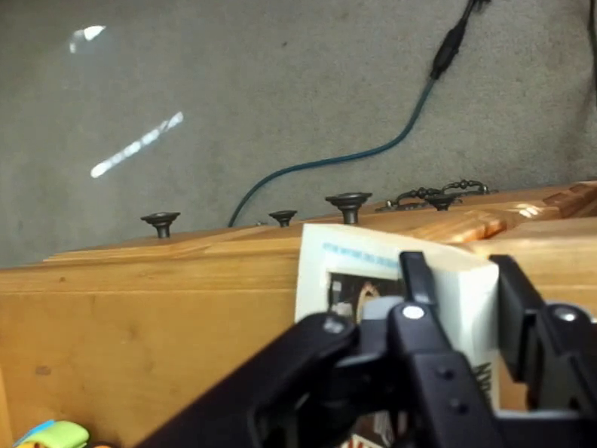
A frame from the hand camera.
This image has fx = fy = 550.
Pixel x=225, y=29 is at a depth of 1282 mm.
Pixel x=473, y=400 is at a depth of 88 mm.
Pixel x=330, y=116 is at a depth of 1135 mm.
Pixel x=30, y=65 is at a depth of 1780 mm.
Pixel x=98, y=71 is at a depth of 1585 mm.
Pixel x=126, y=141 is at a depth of 1556 mm.
